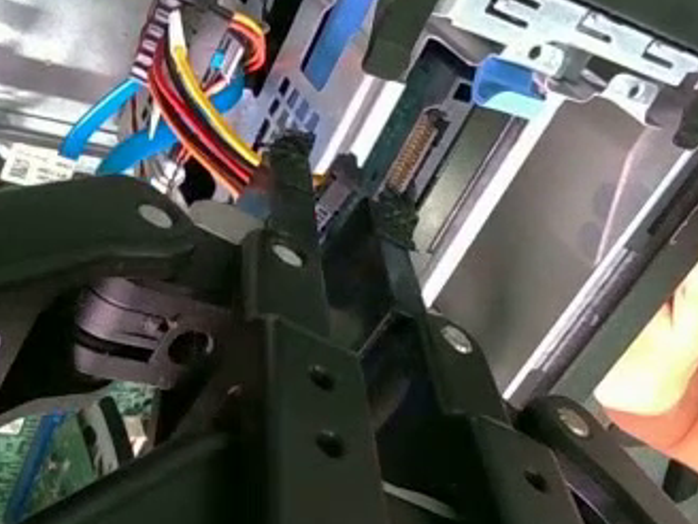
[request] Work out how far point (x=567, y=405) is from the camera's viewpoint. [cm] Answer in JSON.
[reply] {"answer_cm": 12.8}
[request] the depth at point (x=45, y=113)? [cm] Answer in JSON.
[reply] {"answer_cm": 31.3}
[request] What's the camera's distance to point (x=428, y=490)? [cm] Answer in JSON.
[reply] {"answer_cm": 10.4}
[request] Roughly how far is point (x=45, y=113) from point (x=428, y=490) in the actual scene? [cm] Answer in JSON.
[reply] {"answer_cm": 25.8}
